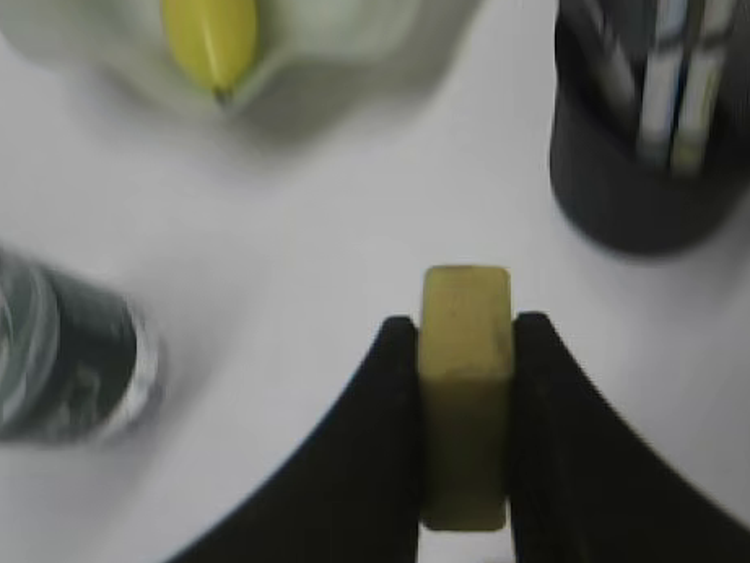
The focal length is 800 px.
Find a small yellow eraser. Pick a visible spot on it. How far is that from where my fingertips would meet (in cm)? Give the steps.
Where the fingertips would meet: pixel (468, 379), depth ≈ 12.1 cm
Small yellow eraser: pixel (467, 414), depth ≈ 10.3 cm
Forward = object depth - fingertip depth = 10.3 - 12.1 = -1.8 cm
Right of the fingertips ≈ 0.0 cm
Down from the fingertips ≈ 0.1 cm
Total distance = √(forward² + right² + down²) = √((-1.8)² + 0.0² + 0.1²) = 1.8 cm
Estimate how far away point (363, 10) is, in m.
0.34
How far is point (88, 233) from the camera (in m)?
0.33
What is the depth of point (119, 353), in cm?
28.0
